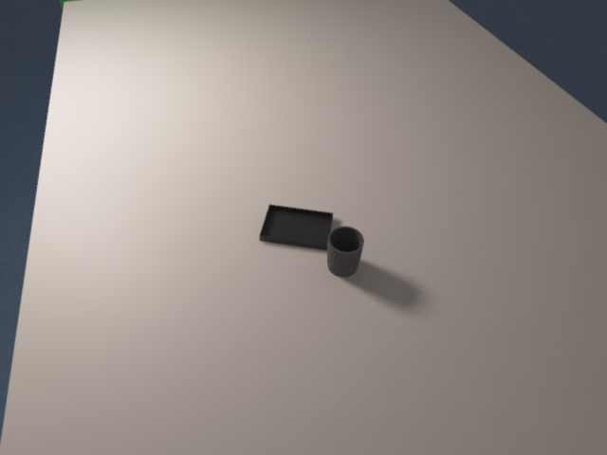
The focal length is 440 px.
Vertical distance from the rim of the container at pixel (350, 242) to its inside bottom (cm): 5.2
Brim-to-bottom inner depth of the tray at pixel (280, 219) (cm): 0.9
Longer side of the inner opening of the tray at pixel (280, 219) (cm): 9.6
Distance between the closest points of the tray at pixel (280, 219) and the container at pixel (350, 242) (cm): 1.1
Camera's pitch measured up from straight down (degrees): 42
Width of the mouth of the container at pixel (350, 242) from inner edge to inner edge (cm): 4.3
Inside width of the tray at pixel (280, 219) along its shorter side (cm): 6.2
